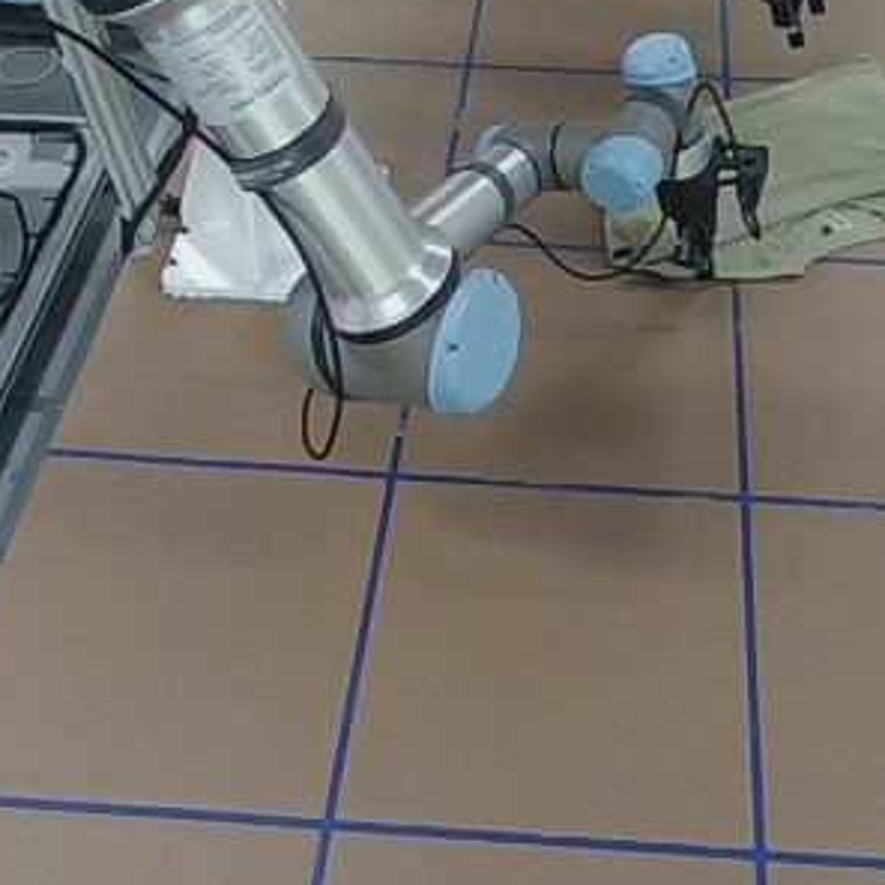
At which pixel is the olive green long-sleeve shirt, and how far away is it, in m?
(808, 168), 1.565 m
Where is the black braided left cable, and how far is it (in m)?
(686, 133), 1.181 m
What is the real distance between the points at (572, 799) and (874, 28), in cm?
139.1
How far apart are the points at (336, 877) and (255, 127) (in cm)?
64.5
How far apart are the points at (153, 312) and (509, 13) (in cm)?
81.7
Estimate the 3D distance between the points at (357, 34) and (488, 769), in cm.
126.3
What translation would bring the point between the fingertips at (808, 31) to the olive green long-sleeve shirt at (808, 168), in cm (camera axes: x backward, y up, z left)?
3.1, -20.8, 0.8
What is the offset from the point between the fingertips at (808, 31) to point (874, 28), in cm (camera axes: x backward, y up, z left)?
-19.0, 8.8, -15.3
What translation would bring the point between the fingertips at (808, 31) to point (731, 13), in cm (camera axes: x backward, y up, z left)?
-21.7, 12.4, 7.5
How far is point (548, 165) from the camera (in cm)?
119.6
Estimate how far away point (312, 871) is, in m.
1.00
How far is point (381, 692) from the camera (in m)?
1.10
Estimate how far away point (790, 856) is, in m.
1.01
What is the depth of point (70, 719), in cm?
108.5
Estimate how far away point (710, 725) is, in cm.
108.4
